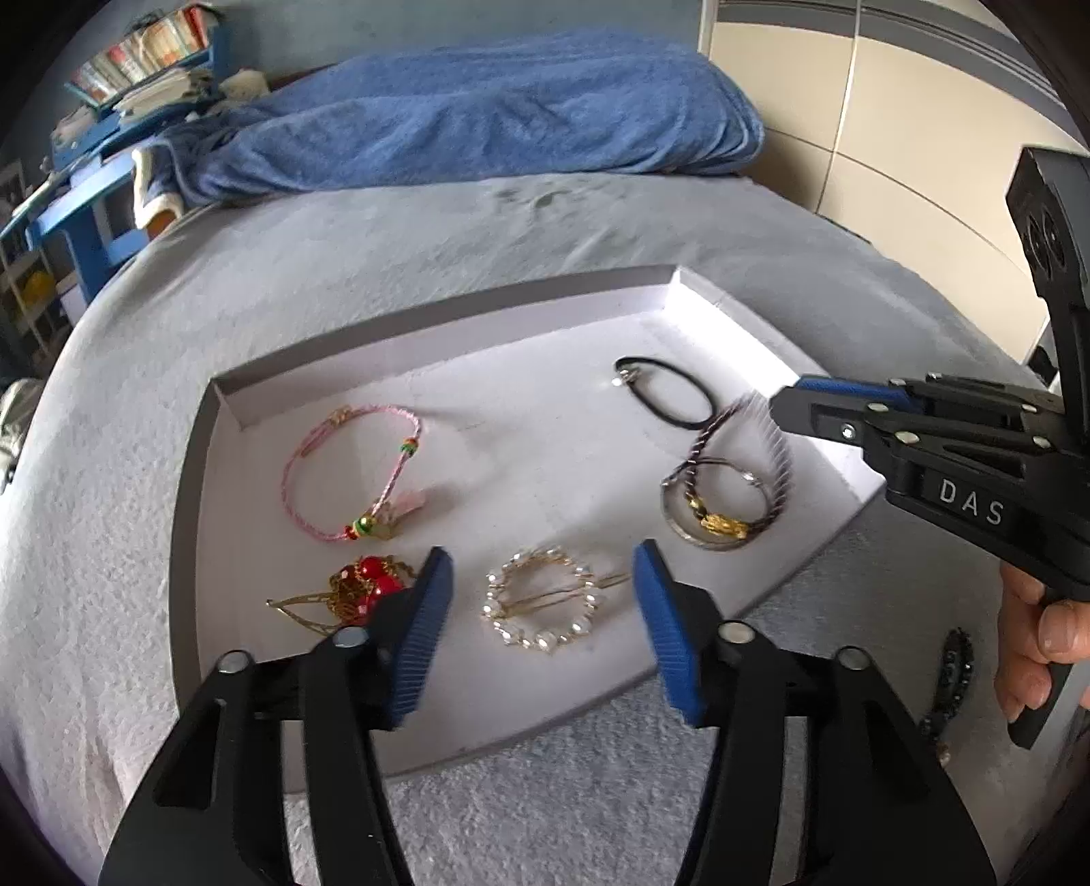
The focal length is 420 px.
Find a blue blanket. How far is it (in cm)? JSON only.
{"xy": [584, 99], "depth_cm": 65.6}
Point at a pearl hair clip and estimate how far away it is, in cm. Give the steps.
Position in the image: (497, 607)
Opposite edges: (486, 578), (592, 619)
Apparent span = √((592 − 486)² + (619 − 578)²) = 114 px
Physical span ≈ 3.8 cm
Distance from the camera = focal length × physical span / apparent span = 420 × 3.8 / 114 = 14.0 cm
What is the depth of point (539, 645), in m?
0.126
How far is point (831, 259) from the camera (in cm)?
45.8
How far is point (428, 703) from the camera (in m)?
0.112
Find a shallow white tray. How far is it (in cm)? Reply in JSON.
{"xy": [531, 453], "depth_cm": 18.4}
